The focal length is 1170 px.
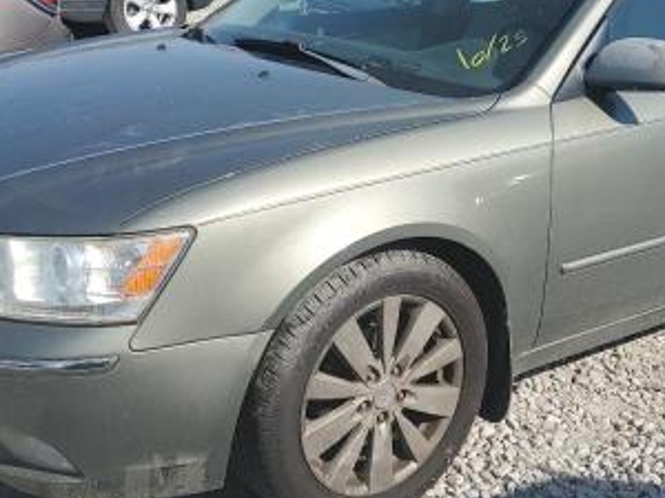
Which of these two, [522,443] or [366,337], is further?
[522,443]

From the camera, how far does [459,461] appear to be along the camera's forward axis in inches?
138

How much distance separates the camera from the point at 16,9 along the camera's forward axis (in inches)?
247

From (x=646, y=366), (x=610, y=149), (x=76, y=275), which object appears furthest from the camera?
(x=646, y=366)

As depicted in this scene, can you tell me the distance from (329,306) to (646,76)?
3.86 feet

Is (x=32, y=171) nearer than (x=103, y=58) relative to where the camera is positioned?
Yes

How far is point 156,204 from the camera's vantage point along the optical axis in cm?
272

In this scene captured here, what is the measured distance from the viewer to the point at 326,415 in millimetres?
3000

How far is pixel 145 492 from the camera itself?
2.82m

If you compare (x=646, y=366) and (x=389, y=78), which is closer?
(x=389, y=78)

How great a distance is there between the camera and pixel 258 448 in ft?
9.46

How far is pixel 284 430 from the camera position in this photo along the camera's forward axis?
2.88 m

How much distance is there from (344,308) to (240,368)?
299mm

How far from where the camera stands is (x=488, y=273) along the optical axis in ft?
10.6

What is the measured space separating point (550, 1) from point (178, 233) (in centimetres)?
155

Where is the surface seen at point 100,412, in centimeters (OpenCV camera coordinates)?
(-52, 37, 269)

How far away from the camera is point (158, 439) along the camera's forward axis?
276cm

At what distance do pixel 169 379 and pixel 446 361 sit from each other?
82 centimetres

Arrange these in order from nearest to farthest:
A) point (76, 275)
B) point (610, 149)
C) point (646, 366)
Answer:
point (76, 275), point (610, 149), point (646, 366)

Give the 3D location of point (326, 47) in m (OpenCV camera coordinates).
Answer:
(-0.02, -0.65, 3.74)

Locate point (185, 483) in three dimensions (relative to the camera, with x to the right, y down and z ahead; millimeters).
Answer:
(-349, 557, 2840)

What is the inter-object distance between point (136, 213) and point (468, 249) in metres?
0.93

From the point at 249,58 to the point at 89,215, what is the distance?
1188mm
